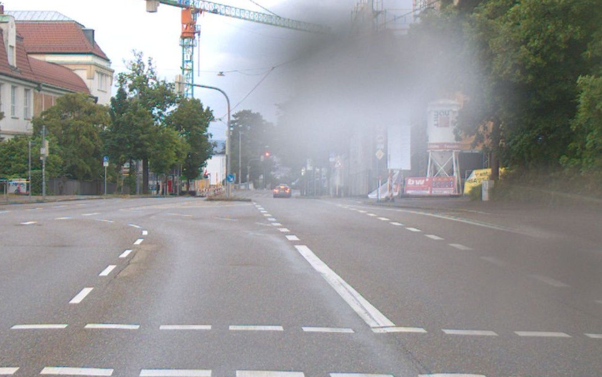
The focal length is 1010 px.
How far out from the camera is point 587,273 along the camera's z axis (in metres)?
16.1

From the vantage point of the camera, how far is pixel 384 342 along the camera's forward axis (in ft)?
29.7

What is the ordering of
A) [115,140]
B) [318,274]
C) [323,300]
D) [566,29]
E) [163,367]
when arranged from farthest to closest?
[115,140], [566,29], [318,274], [323,300], [163,367]

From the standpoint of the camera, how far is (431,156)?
72119 millimetres

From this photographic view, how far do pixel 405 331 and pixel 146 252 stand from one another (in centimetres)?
927

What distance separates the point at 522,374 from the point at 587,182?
32.3 meters

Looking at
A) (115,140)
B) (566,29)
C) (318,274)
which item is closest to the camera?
(318,274)

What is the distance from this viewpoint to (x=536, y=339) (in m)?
9.54

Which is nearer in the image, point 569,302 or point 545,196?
point 569,302

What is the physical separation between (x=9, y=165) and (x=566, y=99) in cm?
3992

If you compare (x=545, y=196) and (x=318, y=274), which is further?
(x=545, y=196)

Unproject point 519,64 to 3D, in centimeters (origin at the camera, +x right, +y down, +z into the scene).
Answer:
(825, -445, 3845)

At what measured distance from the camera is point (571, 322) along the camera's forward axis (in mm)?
10813

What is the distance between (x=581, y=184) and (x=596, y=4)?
6440mm

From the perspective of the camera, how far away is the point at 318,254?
1844cm

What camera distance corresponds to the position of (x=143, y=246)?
1962cm

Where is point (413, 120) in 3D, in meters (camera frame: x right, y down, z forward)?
(8.50, -4.96, 77.13)

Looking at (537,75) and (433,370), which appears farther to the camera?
(537,75)

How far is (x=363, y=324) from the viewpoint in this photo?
1015cm

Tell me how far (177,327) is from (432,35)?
149 feet

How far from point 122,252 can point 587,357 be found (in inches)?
447

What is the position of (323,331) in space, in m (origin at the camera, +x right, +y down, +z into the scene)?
(0.21, 1.27, 9.55)

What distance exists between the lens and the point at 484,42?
133 ft
